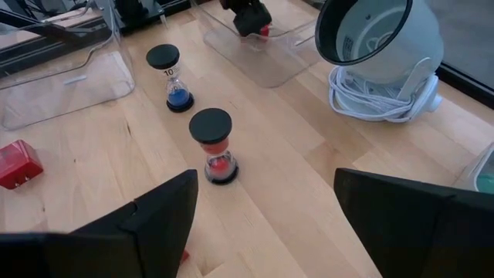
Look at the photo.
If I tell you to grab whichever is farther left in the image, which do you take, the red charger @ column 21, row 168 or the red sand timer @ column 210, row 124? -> The red charger
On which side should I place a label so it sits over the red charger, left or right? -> Left
